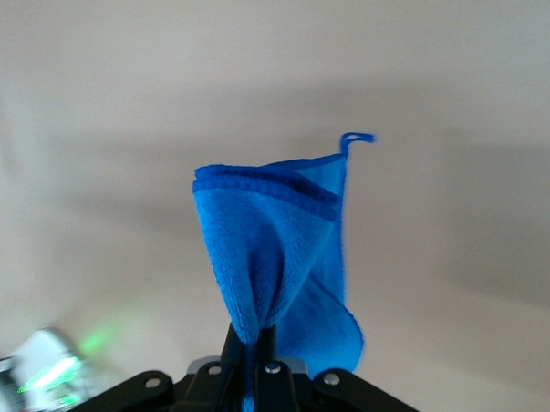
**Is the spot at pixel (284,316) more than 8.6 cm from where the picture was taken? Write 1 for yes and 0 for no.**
1

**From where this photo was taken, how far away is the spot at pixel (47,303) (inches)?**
approx. 32 in

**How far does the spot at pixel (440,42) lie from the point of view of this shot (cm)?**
approx. 30 cm

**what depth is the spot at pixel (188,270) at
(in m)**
approx. 0.54 m

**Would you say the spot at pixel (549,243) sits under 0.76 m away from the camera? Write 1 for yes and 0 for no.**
1

